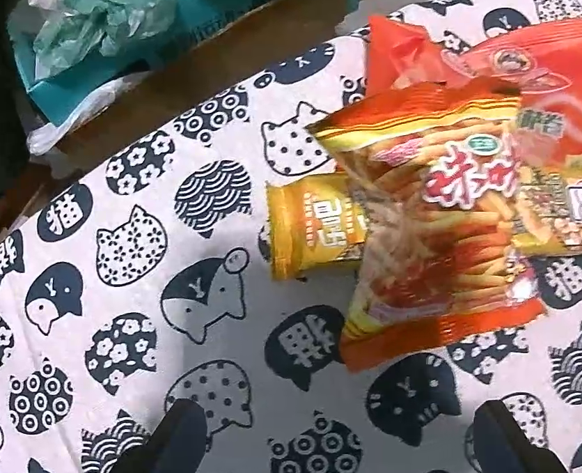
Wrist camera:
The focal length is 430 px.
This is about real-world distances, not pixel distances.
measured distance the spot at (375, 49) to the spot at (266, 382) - 16.9 centimetres
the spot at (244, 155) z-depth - 21.8 centimetres
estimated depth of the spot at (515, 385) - 16.5 centimetres
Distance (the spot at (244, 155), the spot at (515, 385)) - 17.3 centimetres
